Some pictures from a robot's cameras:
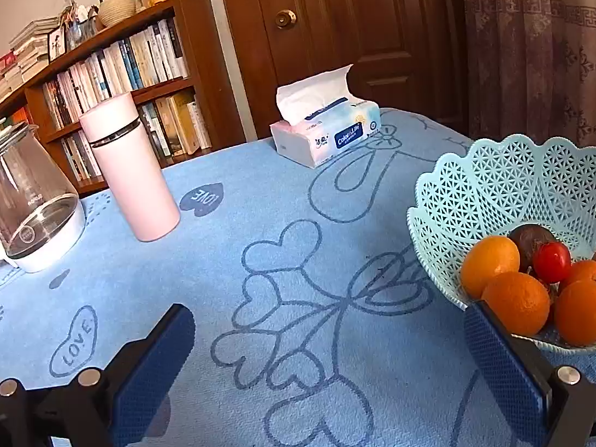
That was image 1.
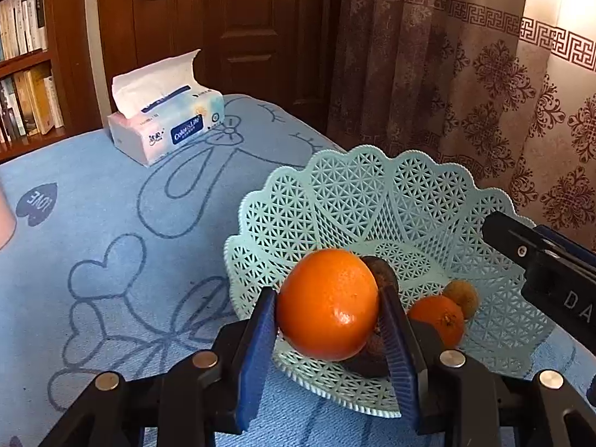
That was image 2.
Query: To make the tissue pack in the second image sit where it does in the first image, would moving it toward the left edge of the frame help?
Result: No.
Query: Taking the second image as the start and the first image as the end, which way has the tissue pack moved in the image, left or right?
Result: Right.
